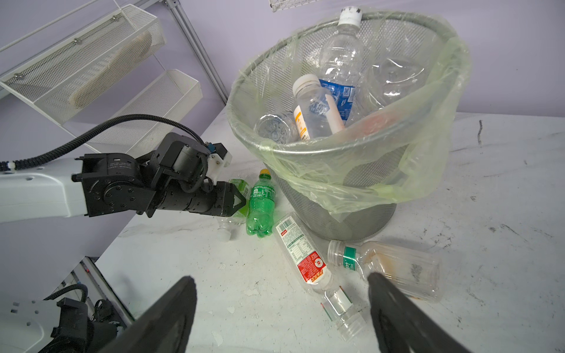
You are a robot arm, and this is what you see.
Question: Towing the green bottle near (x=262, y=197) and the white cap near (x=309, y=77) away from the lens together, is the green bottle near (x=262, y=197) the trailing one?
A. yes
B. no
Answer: B

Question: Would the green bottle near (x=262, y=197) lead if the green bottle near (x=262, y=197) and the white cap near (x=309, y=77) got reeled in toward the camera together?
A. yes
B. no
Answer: B

